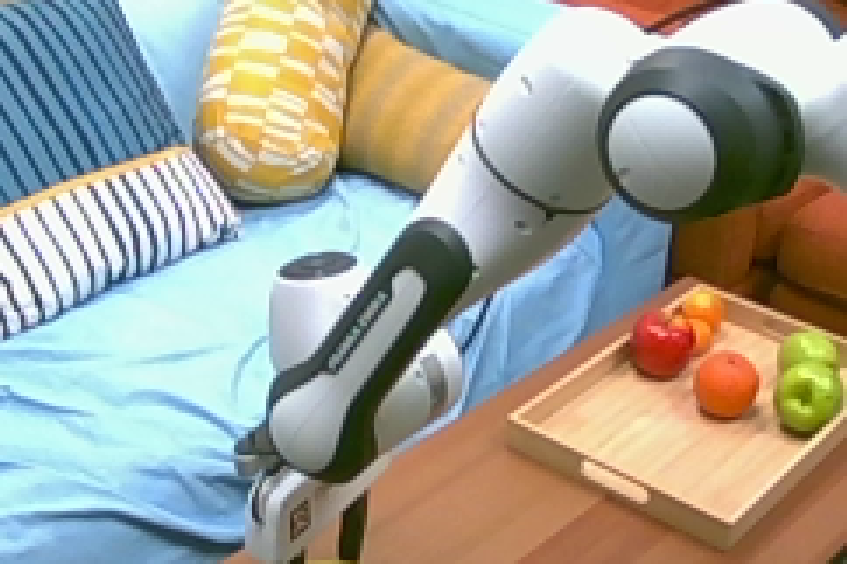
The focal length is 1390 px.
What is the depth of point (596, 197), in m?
0.960
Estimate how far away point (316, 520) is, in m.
1.250
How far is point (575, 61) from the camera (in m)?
0.895
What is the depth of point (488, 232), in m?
0.966
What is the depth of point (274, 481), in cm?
119.5
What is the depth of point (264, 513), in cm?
119.3
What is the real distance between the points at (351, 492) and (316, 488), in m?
0.063
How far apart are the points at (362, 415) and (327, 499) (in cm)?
22.9
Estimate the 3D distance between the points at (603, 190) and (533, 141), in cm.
6.5
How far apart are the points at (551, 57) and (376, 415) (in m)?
0.297
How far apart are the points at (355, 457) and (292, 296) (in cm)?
16.4
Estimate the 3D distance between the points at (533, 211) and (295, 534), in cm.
40.8
